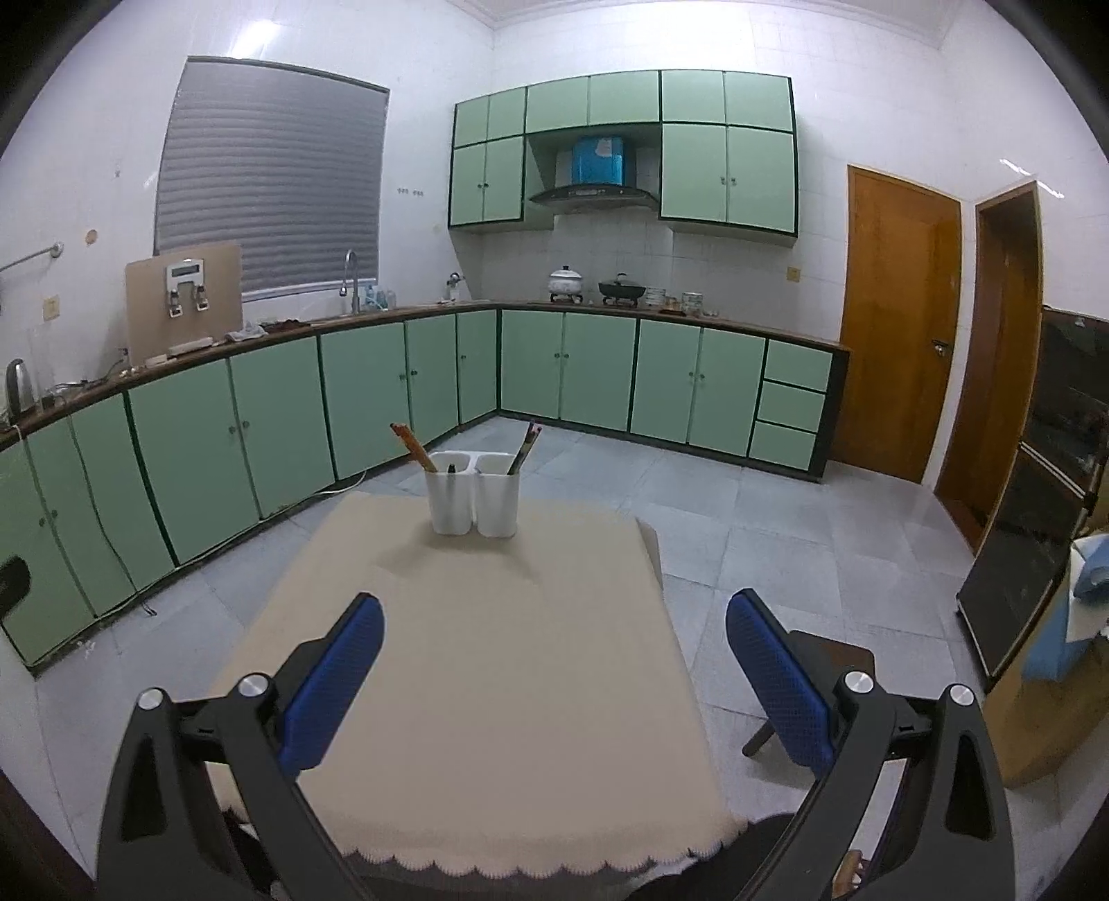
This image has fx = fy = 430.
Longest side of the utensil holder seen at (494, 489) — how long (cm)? approximately 13.8 centimetres
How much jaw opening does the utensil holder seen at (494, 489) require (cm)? approximately 6.8 centimetres
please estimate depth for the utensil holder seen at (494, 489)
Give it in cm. approximately 64.7 centimetres
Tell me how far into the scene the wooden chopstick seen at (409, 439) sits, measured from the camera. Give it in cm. approximately 58.0 centimetres
